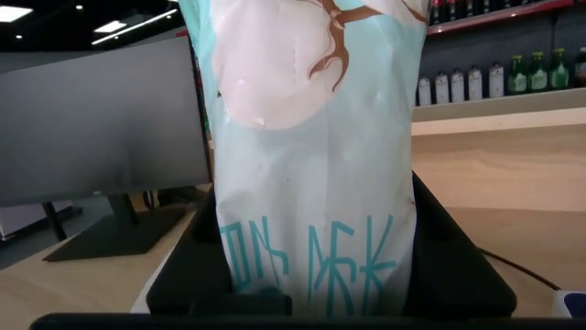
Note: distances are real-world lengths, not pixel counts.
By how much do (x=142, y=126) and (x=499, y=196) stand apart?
639 millimetres

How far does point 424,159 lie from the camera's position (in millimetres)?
487

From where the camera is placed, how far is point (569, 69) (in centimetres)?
134.2

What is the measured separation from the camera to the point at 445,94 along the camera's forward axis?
5.202ft

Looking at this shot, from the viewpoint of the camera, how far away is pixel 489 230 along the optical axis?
413 millimetres

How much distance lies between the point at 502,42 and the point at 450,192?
1476 mm

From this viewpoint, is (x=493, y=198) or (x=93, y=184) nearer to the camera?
(x=493, y=198)

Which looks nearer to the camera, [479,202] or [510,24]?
[479,202]

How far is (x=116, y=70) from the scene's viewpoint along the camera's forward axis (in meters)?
0.597

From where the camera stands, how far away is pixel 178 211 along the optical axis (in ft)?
2.379

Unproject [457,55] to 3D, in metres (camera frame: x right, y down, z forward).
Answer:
(0.900, -0.601, 1.616)

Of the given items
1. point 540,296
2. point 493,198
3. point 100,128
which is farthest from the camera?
point 100,128

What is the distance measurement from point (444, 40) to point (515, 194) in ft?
4.832

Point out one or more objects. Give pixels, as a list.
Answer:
- pack [311,137]

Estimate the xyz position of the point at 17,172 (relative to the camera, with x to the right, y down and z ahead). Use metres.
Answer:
(-0.638, 0.014, 0.701)

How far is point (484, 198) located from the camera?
1.510 feet

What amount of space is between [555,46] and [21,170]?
2106 millimetres

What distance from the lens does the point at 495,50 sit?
5.032 feet
